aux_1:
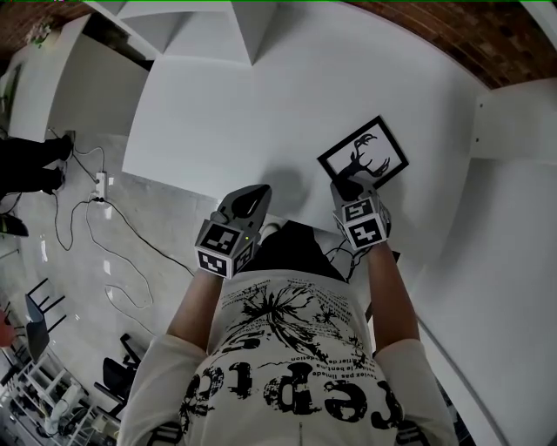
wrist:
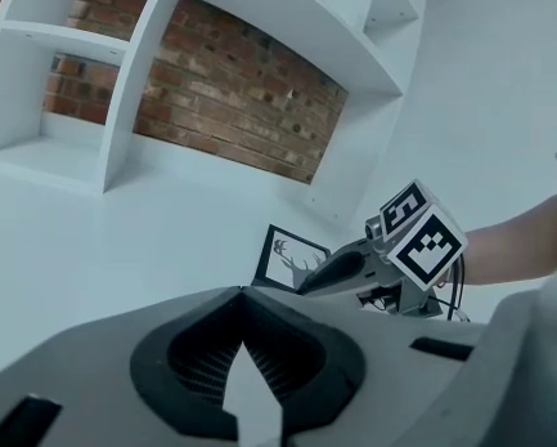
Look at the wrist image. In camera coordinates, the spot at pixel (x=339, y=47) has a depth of 40.1 centimetres.
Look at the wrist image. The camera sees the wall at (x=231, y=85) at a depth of 52.6 centimetres.
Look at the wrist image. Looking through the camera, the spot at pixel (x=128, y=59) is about 16.9 centimetres away.
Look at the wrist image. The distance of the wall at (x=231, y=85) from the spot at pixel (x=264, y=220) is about 46.2 centimetres.
